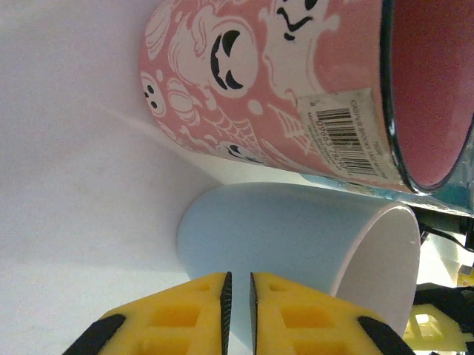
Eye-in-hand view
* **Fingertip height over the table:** 8 centimetres
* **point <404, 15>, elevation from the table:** 9 centimetres
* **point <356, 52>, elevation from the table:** 11 centimetres
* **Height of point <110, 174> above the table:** 0 centimetres
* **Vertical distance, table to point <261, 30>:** 9 centimetres
